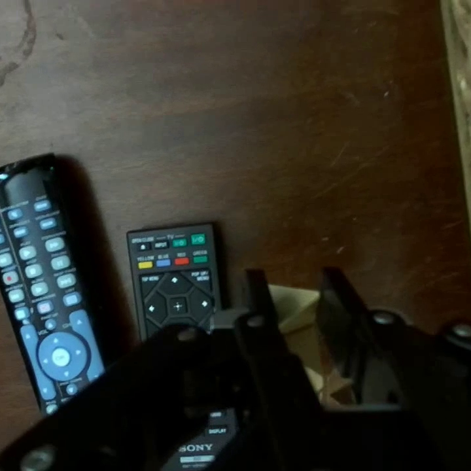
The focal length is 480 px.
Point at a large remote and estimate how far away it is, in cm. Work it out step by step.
Location: (29, 227)
Edge pixels: (2, 297), (85, 272)
Apparent size = sqrt((85 - 2)^2 + (297 - 272)^2) = 87 px
Physical size ≈ 4.6 cm
Depth = focal length * physical size / apparent size = 480 * 4.6 / 87 = 25.4 cm
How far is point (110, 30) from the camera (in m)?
0.250
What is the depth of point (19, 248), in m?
0.239
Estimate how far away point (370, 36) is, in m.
0.234
